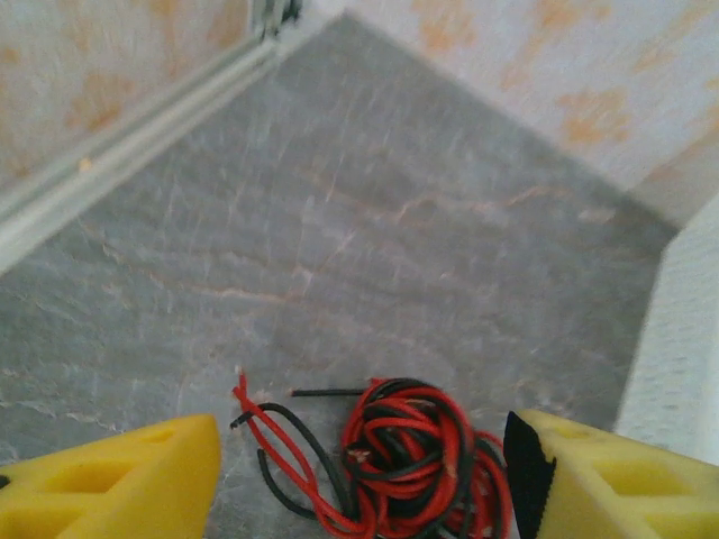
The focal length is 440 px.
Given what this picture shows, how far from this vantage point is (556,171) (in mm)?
363

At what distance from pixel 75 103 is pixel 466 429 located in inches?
12.51

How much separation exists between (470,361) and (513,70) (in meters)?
0.241

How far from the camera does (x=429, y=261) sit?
291mm

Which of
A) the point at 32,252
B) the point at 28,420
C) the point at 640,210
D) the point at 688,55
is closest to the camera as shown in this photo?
the point at 28,420

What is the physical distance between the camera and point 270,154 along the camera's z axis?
297 millimetres

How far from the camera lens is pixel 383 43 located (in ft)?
1.251

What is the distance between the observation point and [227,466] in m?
0.208

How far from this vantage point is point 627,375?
289 mm

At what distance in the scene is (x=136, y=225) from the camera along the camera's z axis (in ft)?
0.823

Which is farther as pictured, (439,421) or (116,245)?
(116,245)

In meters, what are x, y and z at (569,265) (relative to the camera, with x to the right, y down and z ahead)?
(0.156, -0.004, 0.319)

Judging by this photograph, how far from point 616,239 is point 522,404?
0.170 metres

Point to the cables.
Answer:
[416,455]

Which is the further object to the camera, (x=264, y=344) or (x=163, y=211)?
(x=163, y=211)

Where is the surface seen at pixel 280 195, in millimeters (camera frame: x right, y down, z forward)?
(-47, -48, 284)

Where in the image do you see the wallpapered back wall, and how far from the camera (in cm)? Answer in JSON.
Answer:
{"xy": [539, 67], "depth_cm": 34.3}

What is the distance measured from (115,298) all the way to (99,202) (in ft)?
0.201

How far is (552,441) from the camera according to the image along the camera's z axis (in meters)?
0.074
